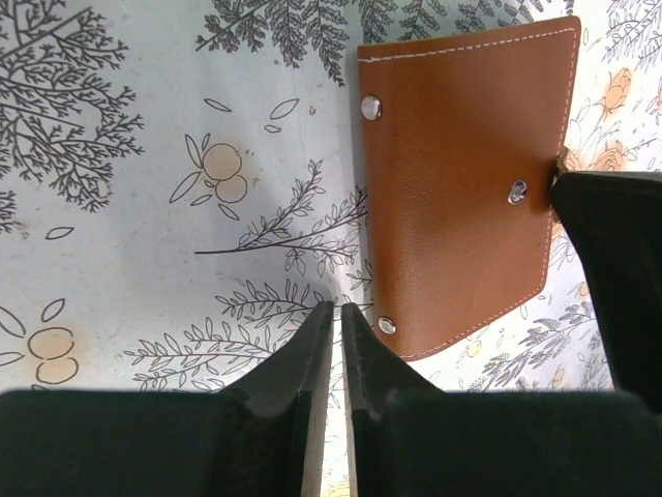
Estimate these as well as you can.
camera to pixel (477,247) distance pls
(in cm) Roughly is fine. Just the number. 15
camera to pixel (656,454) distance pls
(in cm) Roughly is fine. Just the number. 3
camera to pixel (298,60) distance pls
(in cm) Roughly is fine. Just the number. 12
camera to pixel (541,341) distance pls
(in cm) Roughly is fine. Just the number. 24
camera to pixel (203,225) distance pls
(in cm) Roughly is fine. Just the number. 12
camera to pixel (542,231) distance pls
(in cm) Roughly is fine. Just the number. 17
